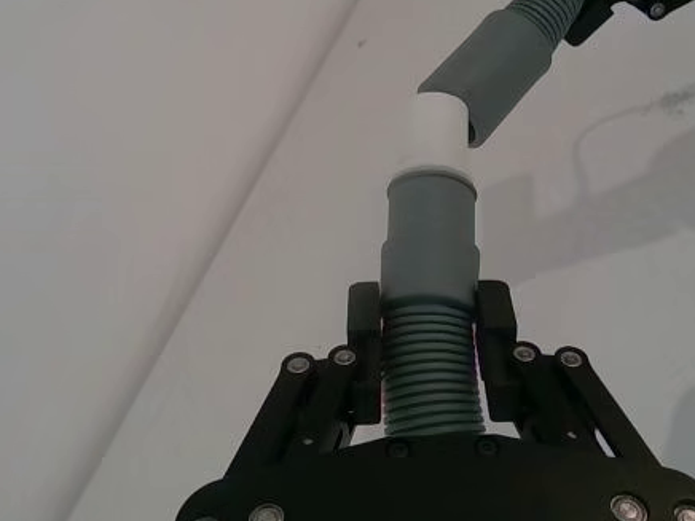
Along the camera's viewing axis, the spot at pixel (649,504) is 11 cm out.
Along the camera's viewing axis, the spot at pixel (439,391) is 15 cm out.
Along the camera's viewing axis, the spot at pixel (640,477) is 11 cm out.
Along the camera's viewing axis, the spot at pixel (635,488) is 11 cm out.
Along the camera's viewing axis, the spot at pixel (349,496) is 11 cm out.
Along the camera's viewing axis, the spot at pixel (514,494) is 11 cm out.
